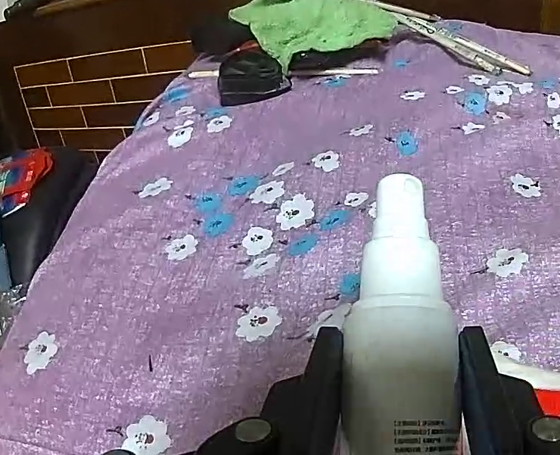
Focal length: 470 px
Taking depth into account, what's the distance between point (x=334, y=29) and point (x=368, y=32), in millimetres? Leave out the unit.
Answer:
34
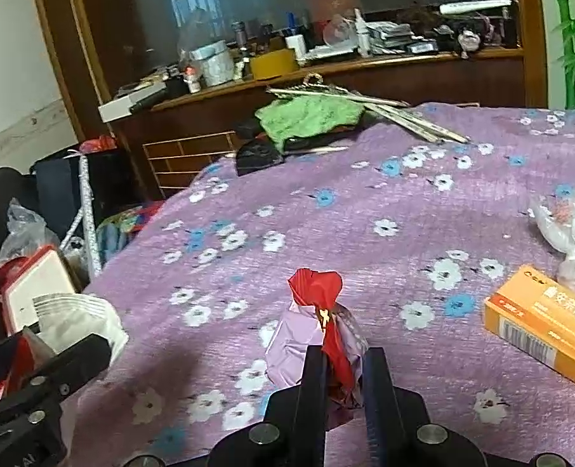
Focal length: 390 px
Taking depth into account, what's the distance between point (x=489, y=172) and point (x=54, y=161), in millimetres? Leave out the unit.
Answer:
1161
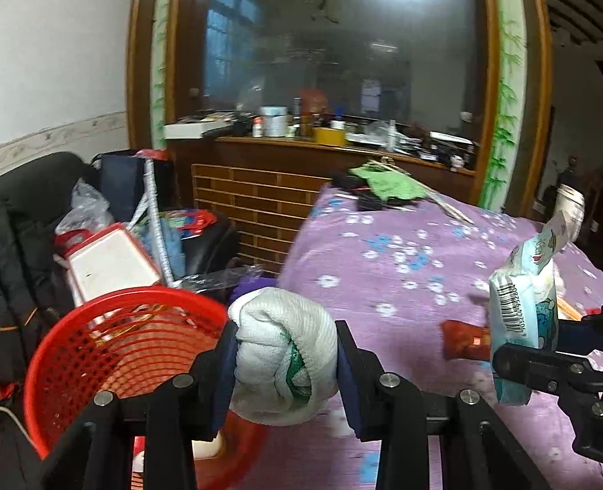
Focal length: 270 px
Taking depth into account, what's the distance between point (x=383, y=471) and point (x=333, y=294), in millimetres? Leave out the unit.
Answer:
269
